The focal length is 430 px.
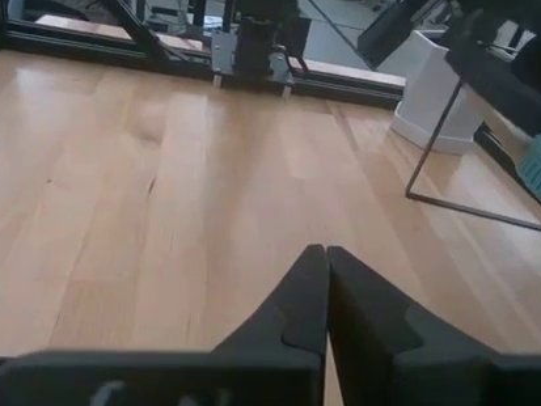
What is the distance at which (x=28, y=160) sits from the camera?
403mm

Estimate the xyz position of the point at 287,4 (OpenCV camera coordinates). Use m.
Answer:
(0.024, -0.275, 0.586)

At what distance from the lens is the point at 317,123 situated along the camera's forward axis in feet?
1.990

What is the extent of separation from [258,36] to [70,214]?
1.327 feet

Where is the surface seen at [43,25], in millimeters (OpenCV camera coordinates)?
(-336, -264, 636)

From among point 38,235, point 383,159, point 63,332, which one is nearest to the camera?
point 63,332

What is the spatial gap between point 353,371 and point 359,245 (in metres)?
0.329

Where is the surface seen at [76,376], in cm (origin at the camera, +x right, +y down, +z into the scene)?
(-1.6, 1.4, 3.5)

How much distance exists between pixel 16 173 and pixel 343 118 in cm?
43.9

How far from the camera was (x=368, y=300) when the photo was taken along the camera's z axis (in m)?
0.075

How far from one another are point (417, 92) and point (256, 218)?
33.6 cm

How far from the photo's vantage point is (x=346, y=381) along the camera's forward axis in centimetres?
8.4

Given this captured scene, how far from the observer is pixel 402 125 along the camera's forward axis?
0.629 metres

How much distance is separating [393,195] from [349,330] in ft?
1.405

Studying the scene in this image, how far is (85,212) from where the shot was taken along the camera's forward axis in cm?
36.2

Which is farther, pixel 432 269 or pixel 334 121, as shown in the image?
pixel 334 121

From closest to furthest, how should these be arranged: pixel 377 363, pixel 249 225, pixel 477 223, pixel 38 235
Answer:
pixel 377 363
pixel 38 235
pixel 249 225
pixel 477 223

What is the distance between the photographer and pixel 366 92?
0.708m

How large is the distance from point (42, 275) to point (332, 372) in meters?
0.211

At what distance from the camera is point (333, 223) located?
1.380 feet

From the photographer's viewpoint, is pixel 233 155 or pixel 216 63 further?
pixel 216 63

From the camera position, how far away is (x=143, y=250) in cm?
33.8

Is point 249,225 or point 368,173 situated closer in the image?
point 249,225
